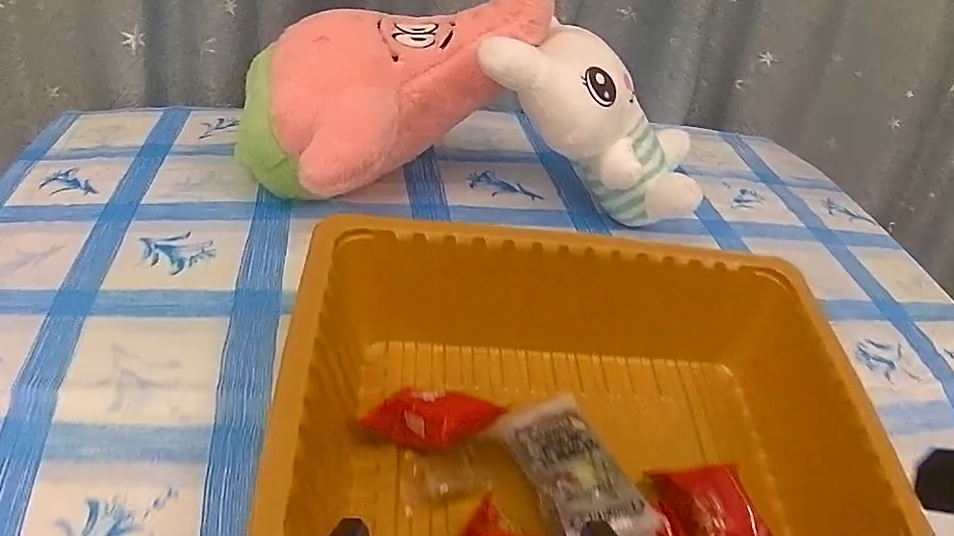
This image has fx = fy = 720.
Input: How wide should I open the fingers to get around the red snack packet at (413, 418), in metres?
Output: 0.027 m
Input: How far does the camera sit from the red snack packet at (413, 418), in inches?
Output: 12.6 in
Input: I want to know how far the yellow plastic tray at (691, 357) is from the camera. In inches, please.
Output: 16.0 in
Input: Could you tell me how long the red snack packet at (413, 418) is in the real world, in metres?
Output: 0.058 m
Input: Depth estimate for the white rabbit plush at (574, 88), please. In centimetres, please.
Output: 44.6 cm
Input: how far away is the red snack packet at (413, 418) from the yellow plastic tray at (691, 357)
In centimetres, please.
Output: 17.8 cm
